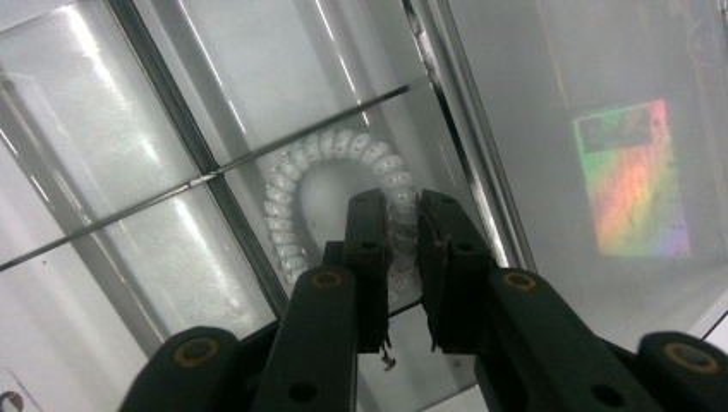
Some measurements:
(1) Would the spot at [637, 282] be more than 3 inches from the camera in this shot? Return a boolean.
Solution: True
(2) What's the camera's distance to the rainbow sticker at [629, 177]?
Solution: 5.6 inches
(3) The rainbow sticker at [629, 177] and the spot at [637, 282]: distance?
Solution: 1.8 inches
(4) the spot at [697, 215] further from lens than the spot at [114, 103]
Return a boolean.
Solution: True
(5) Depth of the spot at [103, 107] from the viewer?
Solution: 4.4 inches
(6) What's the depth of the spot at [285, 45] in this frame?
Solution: 4.5 inches
